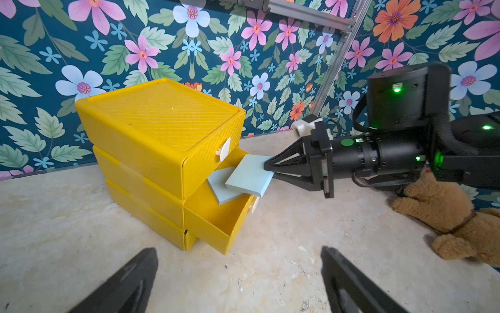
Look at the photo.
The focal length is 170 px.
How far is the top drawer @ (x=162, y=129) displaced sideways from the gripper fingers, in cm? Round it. Seen from the wrist camera, the top drawer @ (x=162, y=129) is offset from the fingertips by 11 cm left.
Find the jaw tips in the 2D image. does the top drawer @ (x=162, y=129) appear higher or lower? The top drawer @ (x=162, y=129) is higher in the 2D image.
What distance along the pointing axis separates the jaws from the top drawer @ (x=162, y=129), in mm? Moving straight along its axis, the tool tip reaches the level of the top drawer @ (x=162, y=129) after 179 mm.
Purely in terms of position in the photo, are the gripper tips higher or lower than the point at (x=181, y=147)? The gripper tips are lower in the photo.
